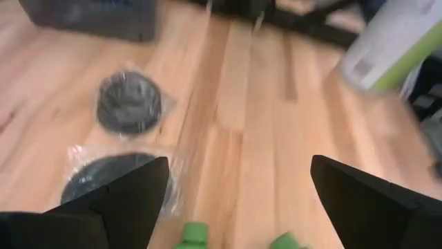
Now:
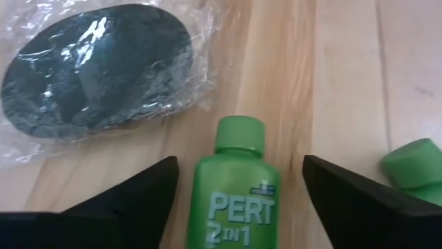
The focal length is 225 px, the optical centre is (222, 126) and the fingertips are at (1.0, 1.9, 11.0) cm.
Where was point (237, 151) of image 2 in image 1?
[193, 241]
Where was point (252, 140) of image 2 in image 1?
[200, 235]
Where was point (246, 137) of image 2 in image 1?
[198, 235]
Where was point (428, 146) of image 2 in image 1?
[285, 237]
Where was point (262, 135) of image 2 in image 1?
[206, 232]
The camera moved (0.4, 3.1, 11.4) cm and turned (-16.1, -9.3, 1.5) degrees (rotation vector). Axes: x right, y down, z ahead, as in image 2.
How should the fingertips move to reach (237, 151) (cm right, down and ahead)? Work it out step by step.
Same point in image 1: (193, 241)
Lens distortion: small, but there's too little parallax to triangulate reliably
Depth by eye: about 9.2 cm
Right of the camera = (x - centre x) * depth / focal length = (237 - 222) * 9.2 / 225 = 0.6 cm
Down from the camera = (y - centre y) * depth / focal length = (151 - 126) * 9.2 / 225 = 1.0 cm
Offset = (right, down, depth) - fingertips = (0.6, 1.0, 9.2) - (1.0, 1.9, 11.0) = (-0.4, -0.9, -1.8) cm
Is that point where the fingertips would close? maybe
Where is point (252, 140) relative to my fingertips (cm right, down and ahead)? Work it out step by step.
Same point in image 1: (200, 235)
Lens distortion: small, but there's too little parallax to triangulate reliably
Depth by eye: about 9.4 cm
Right of the camera = (x - centre x) * depth / focal length = (252 - 222) * 9.4 / 225 = 1.3 cm
Down from the camera = (y - centre y) * depth / focal length = (140 - 126) * 9.4 / 225 = 0.6 cm
Offset = (right, down, depth) - fingertips = (1.3, 0.6, 9.4) - (1.0, 1.9, 11.0) = (0.3, -1.3, -1.6) cm
Is that point where the fingertips would close? maybe
